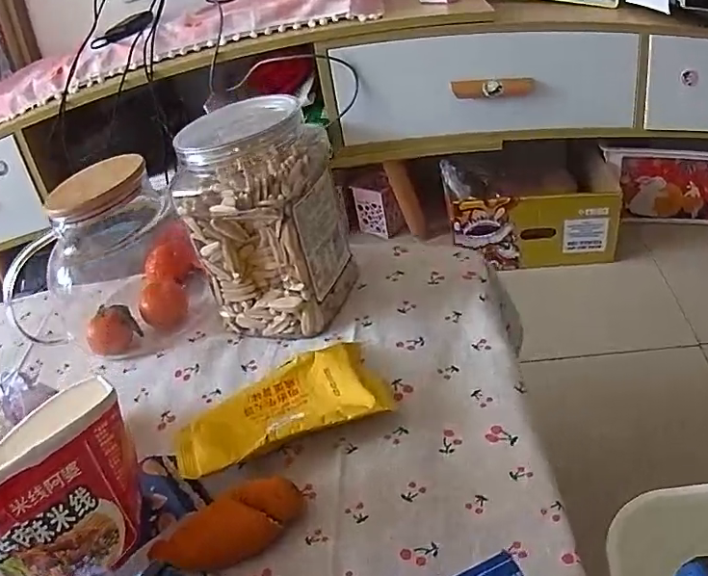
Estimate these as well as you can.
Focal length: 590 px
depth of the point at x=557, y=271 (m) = 0.929
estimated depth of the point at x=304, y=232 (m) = 0.378
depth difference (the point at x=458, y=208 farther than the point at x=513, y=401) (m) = 0.561
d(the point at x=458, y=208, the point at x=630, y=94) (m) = 0.335
